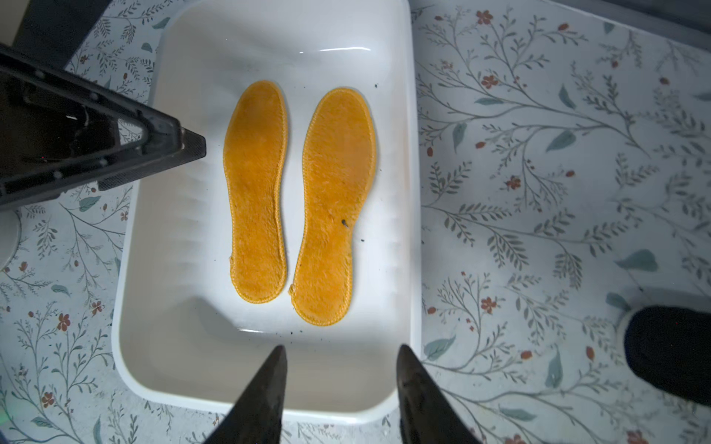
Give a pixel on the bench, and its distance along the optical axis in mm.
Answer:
(539, 230), 235 mm

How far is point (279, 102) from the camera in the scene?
0.283 m

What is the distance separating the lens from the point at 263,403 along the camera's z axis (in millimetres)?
68

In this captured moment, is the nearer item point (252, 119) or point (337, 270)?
point (337, 270)

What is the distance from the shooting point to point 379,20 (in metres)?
0.246

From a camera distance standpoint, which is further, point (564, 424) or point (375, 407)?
point (564, 424)

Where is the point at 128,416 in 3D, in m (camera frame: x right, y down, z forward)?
(-0.227, 0.196, 0.262)

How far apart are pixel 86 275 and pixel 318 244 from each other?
0.290 metres

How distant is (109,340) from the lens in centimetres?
27.9

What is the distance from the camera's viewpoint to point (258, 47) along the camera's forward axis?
28.7 centimetres

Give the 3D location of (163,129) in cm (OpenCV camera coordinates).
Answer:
(-8.7, -3.9, 12.0)

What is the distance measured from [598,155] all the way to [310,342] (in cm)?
32.4

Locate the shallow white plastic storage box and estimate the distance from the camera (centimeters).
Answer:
(184, 345), 22.6 centimeters

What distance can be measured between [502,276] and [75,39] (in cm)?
65.9

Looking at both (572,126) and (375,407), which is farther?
(572,126)

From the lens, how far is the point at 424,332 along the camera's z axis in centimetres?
23.4

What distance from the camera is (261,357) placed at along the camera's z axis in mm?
224

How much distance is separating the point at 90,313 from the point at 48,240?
0.113 m

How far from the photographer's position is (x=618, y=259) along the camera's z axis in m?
0.221
